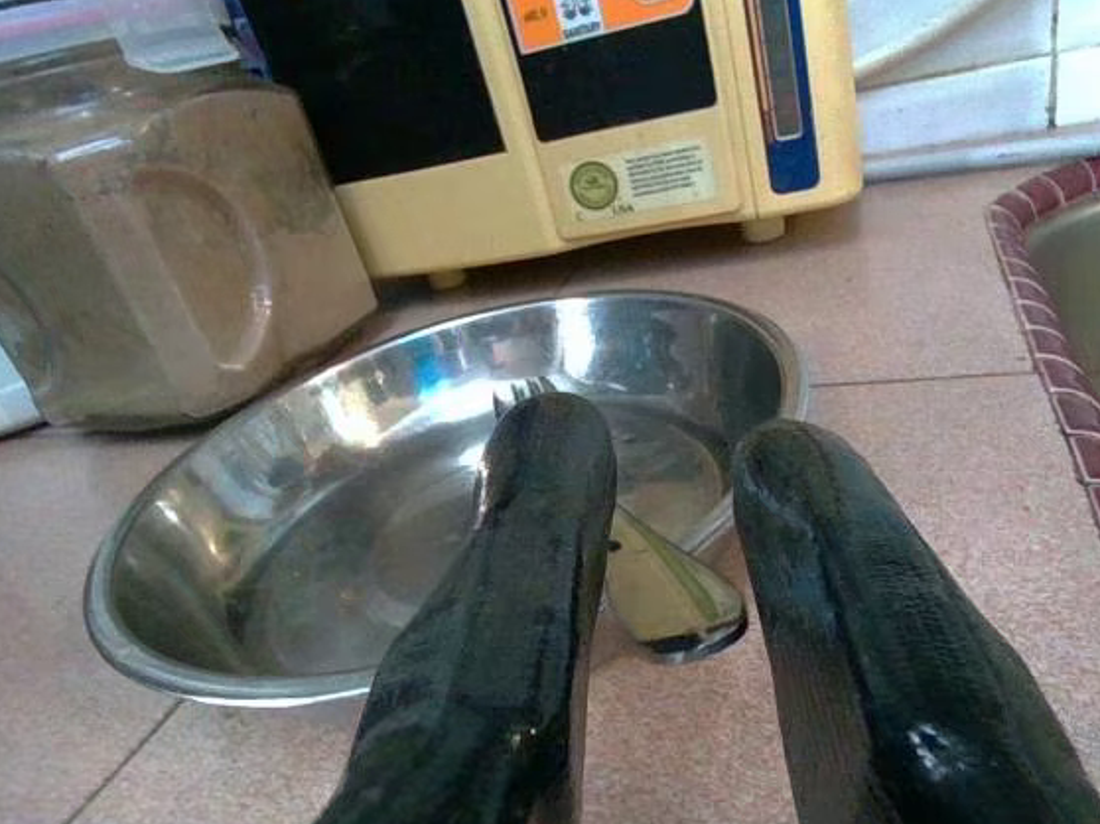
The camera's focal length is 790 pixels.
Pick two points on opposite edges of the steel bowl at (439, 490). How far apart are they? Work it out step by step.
Physical size ~ 16.1 cm
Endpoints: (89, 632), (793, 348)
Size in the image = sqrt((793 - 89)**2 + (632 - 348)**2) = 759 px
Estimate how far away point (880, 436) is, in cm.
20.6
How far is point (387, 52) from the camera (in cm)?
31.3
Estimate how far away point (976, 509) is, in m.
0.17
